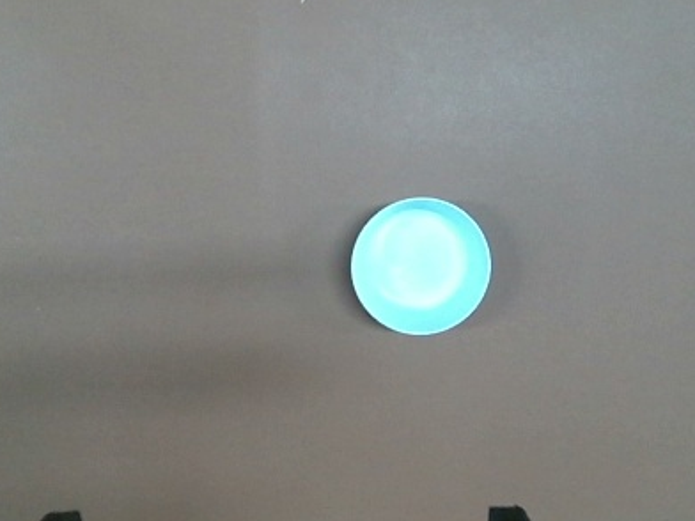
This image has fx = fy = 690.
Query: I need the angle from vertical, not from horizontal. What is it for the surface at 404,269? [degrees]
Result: 90°
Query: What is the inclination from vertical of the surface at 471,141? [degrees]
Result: 90°
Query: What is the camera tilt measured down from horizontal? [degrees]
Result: 81°
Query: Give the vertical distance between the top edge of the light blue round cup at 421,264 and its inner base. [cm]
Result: 2.1 cm
